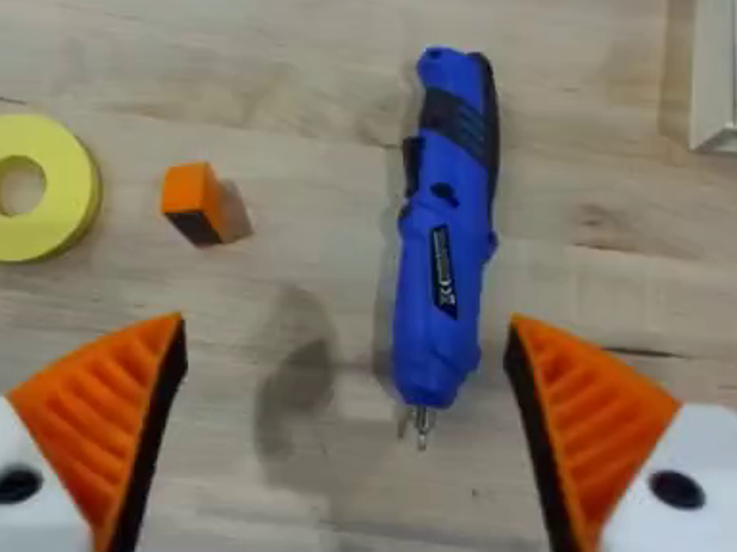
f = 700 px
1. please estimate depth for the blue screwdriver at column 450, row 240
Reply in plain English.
It's roughly 38.4 centimetres from the lens.
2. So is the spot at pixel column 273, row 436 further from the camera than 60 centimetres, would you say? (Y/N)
N.
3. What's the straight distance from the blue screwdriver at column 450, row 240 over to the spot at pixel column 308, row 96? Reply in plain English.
That's roughly 13.4 centimetres.
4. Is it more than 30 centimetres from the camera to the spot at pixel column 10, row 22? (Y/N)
Y.
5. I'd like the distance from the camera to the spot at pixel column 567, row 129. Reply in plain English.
Roughly 44.5 centimetres from the viewpoint.
